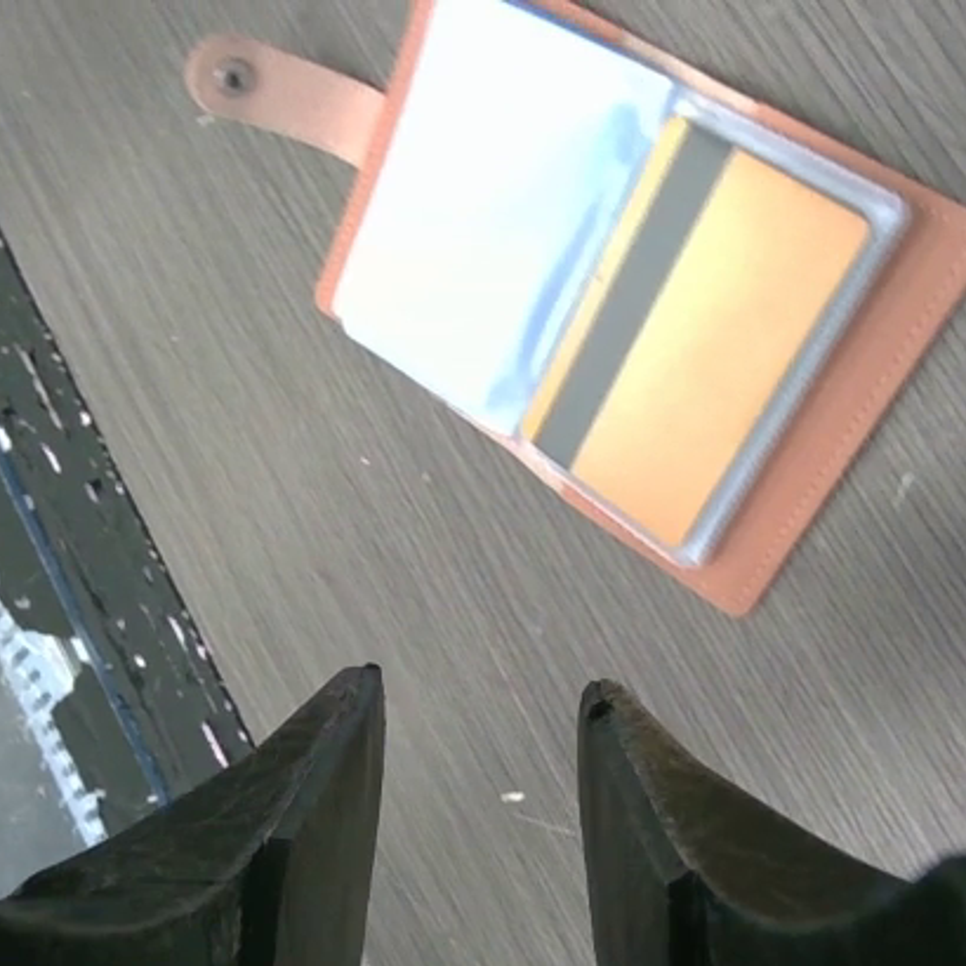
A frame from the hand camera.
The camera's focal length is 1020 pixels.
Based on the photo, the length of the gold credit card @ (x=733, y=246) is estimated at 8.5 cm.
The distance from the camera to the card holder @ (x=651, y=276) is 23.6 cm.
